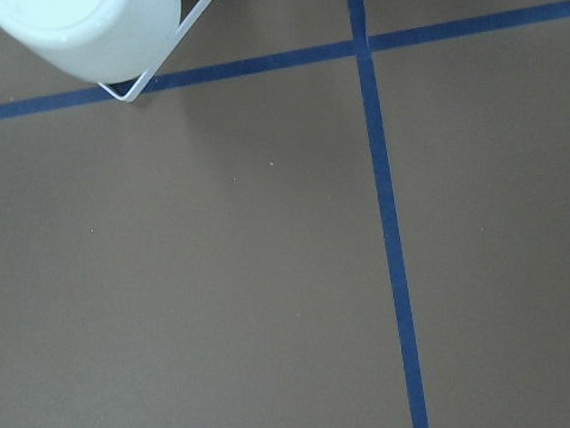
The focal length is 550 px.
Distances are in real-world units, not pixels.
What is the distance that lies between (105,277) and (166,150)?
0.324 ft

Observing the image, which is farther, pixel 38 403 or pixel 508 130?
pixel 38 403

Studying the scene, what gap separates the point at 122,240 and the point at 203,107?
10.7cm

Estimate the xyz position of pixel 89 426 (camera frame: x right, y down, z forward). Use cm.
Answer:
(-13.9, 15.1, 38.8)

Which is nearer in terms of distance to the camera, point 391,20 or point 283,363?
point 391,20

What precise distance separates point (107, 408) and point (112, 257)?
0.354ft

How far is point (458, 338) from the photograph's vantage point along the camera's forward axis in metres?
0.372

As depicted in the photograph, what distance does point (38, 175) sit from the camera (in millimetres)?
373

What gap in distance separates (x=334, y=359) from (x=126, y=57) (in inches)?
9.52

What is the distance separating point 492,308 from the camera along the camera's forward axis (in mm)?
369

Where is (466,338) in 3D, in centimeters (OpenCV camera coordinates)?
(11.8, 8.1, 37.2)

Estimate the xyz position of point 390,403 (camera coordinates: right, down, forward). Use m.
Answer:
(0.070, 0.127, 0.378)

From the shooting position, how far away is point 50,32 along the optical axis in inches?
7.79

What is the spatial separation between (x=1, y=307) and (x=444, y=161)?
12.65 inches

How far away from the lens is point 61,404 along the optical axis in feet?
1.271

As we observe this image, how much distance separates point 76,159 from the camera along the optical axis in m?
0.371

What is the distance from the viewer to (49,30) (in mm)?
198

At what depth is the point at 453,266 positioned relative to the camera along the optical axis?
368mm

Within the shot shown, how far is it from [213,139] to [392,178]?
0.121 m

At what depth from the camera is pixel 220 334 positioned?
1.241ft

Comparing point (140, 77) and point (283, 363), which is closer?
point (140, 77)
